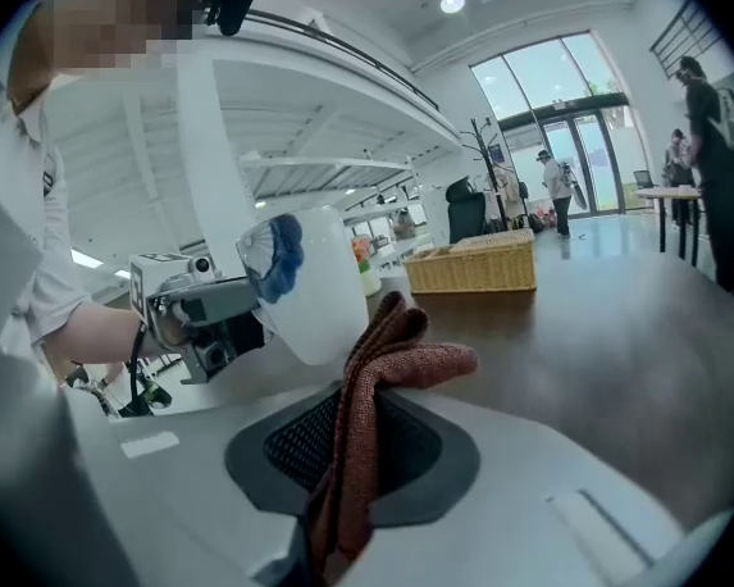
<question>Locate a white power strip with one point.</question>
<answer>Not in frame</answer>
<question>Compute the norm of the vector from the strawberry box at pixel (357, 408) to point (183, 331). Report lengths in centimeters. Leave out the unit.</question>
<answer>Not found</answer>
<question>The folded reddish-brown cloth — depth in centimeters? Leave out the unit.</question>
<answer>9</answer>
